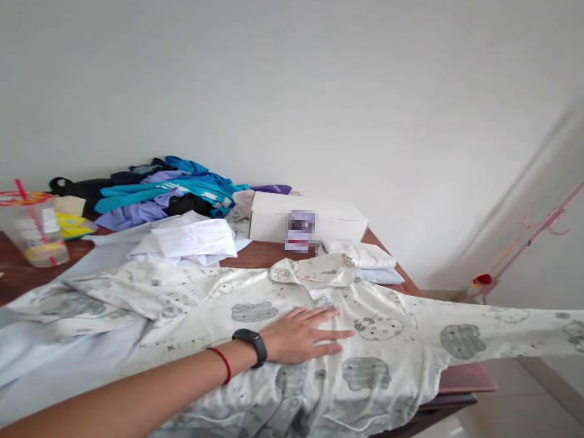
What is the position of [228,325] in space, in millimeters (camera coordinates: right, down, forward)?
(-110, 245, 431)

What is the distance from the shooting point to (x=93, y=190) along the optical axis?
0.823 metres

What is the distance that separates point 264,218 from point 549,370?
1.703 metres

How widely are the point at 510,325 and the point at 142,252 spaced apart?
72.4 centimetres

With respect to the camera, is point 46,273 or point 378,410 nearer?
point 378,410

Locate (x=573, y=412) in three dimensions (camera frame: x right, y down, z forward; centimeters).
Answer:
(133.1, 120.6, 91.8)

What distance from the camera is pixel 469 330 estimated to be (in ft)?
1.215

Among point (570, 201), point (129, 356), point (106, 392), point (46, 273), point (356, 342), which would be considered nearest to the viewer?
point (106, 392)

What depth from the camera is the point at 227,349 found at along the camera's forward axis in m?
0.323

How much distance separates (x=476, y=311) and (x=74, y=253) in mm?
869

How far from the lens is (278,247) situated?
0.755 m

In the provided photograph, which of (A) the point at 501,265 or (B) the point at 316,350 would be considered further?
(A) the point at 501,265

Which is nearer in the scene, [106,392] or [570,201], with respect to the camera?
[106,392]

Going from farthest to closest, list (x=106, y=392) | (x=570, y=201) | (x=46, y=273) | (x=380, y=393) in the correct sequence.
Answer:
(x=570, y=201) > (x=46, y=273) > (x=380, y=393) > (x=106, y=392)

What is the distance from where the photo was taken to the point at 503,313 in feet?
1.299

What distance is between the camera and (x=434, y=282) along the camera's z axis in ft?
4.833

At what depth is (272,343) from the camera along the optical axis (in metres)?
0.361

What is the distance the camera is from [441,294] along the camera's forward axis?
4.993ft

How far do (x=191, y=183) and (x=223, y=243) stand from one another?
380 mm

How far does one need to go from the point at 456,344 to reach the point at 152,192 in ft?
2.865

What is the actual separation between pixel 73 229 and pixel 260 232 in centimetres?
43.8

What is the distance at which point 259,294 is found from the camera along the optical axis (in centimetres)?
52.5

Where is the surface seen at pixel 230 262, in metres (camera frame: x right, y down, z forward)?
(-0.145, 0.142, 0.628)
